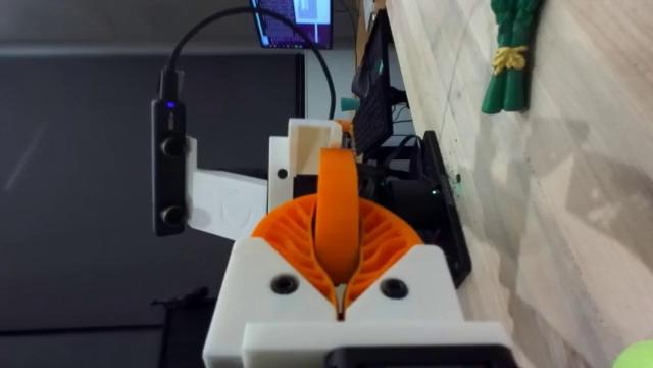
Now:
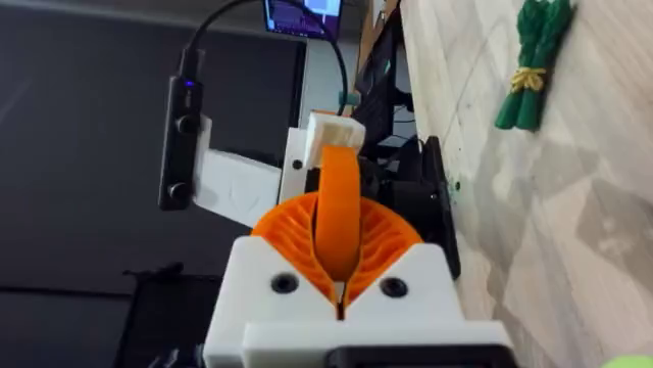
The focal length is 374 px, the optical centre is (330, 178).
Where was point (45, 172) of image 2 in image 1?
[65, 212]
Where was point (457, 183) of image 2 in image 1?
[457, 175]
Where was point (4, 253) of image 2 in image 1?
[35, 295]
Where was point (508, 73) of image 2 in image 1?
[491, 55]
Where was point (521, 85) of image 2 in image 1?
[503, 66]
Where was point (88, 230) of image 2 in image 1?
[112, 264]
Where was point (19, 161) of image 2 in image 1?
[40, 204]
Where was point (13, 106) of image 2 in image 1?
[29, 152]
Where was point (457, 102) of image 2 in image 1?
[448, 92]
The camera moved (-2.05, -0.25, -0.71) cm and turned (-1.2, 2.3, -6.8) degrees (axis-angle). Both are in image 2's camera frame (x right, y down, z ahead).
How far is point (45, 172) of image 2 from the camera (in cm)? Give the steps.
Same point in image 1: (65, 212)
Lens distortion: small
Without the rotation = (65, 212) rotated by (1.2, -2.3, 6.8) degrees = (40, 172)
Parallax in x = 40 − 45 = -5 px, too small to triangulate
Estimated depth ≈ 222.3 cm
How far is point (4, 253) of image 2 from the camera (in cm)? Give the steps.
Same point in image 1: (35, 295)
Lens distortion: small
Without the rotation = (35, 295) rotated by (1.2, -2.3, 6.8) degrees = (0, 253)
Parallax in x = 0 − 4 = -4 px, too small to triangulate
Estimated depth ≈ 215.5 cm
